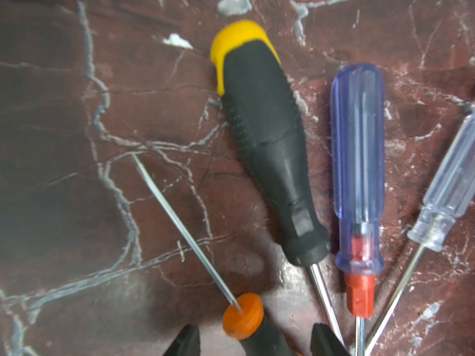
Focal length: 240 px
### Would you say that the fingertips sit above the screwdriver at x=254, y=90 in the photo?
no

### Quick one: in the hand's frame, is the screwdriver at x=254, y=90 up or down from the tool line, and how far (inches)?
up 3.3

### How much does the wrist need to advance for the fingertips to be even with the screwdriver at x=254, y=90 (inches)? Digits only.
0.8

